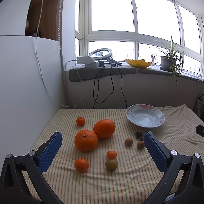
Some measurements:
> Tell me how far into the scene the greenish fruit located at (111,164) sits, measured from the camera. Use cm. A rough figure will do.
About 20 centimeters.
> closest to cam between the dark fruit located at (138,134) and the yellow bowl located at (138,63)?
The dark fruit.
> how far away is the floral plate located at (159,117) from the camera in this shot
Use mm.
About 377 millimeters.
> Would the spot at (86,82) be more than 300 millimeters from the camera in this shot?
Yes.
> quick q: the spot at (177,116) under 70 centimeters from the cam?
Yes.
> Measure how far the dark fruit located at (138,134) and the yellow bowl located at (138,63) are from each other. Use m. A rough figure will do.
About 0.44 meters.
